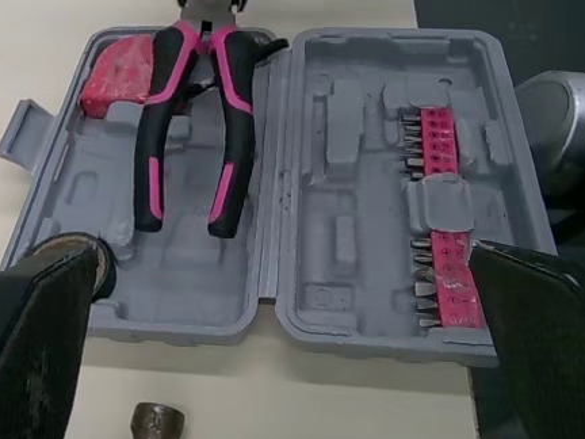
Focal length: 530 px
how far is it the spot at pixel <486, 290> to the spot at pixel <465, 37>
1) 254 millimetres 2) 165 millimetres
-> 1)
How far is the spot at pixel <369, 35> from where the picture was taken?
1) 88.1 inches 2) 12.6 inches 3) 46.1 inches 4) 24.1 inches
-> 2)
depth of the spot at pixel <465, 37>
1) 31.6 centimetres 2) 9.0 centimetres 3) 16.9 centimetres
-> 1)
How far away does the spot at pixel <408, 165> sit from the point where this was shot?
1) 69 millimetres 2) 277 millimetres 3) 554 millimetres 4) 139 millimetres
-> 2)
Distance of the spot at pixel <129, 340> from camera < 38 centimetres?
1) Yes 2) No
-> 1)
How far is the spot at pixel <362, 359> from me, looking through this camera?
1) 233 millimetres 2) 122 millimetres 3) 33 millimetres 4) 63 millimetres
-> 1)
